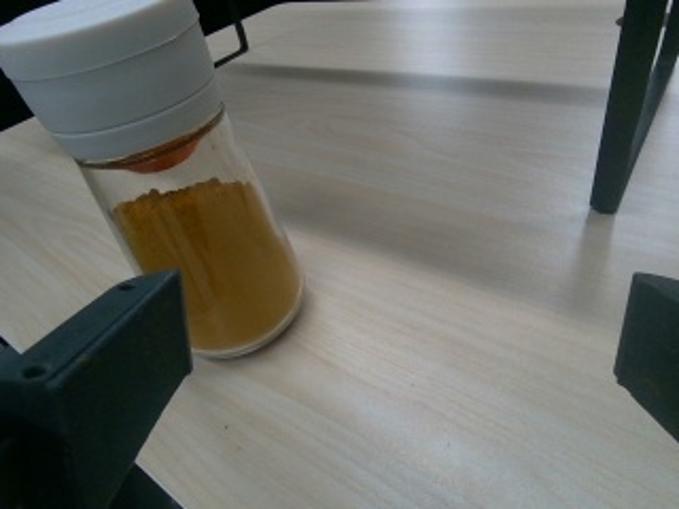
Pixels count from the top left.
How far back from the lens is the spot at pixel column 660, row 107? Around 25 cm.
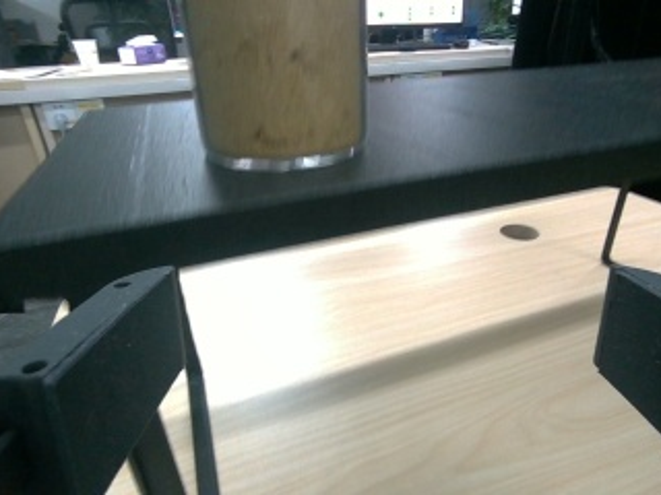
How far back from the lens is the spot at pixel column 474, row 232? Around 51 cm.
